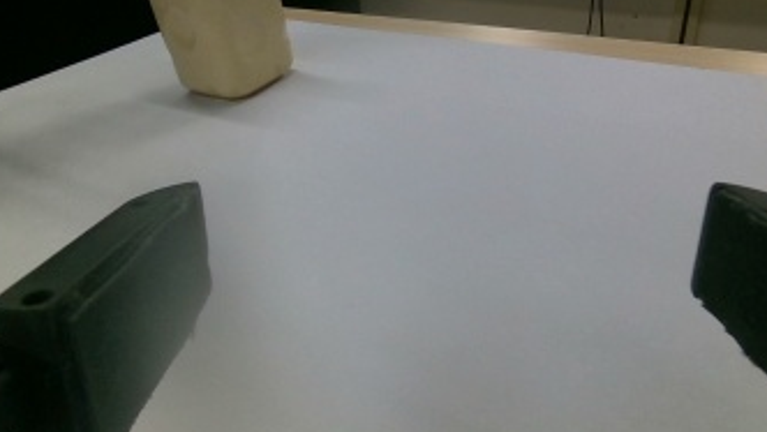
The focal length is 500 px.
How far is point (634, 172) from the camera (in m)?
0.271
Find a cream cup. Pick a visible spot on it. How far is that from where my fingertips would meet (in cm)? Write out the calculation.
Where the fingertips would meet: pixel (443, 194), depth ≈ 11.2 cm
Cream cup: pixel (220, 19), depth ≈ 37.8 cm
Forward = object depth − fingertip depth = 37.8 − 11.2 = 26.6 cm
Right of the fingertips ≈ -14.7 cm
Down from the fingertips ≈ -11.6 cm
Total distance = √(forward² + right² + down²) = √(26.6² + (-14.7)² + (-11.6)²) = 32.5 cm
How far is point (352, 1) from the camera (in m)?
1.458
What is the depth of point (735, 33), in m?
1.274
